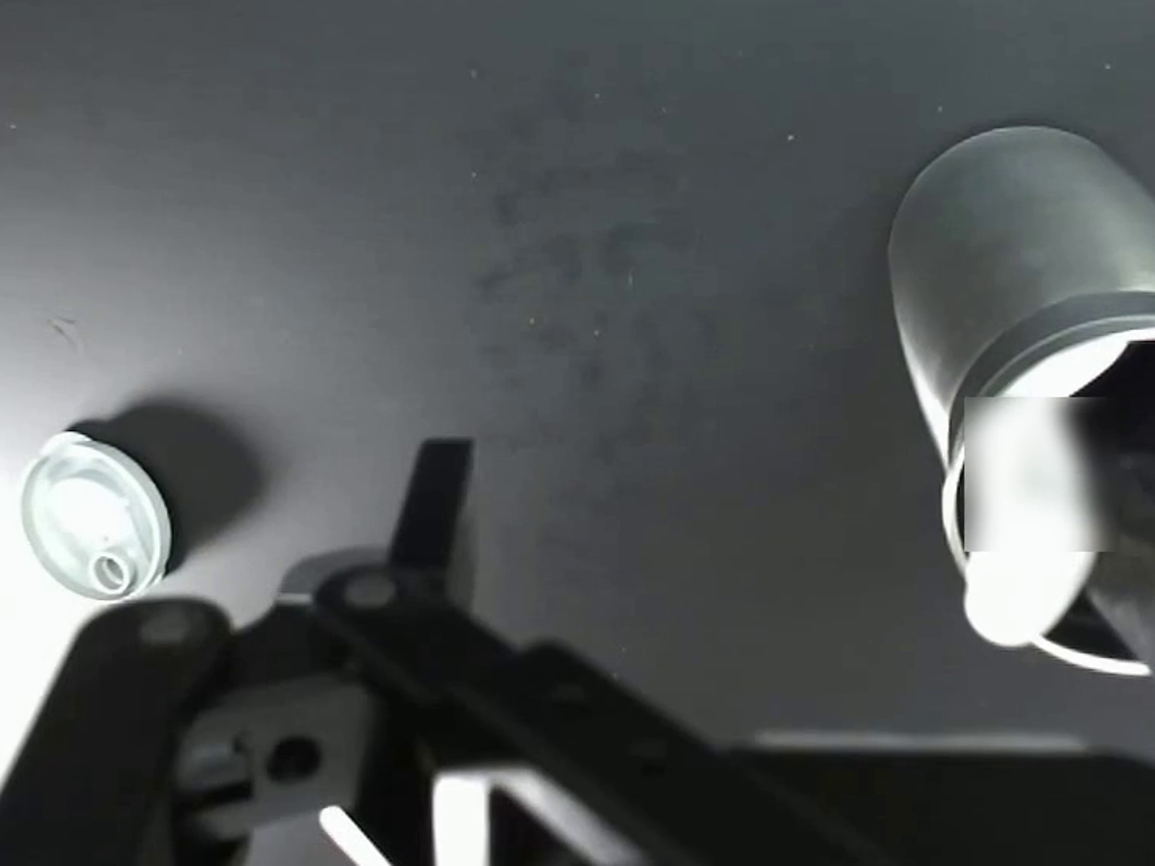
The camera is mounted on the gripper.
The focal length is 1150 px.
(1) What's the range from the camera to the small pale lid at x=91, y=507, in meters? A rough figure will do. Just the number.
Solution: 0.60
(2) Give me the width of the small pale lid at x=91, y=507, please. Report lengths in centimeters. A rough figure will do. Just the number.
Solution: 9
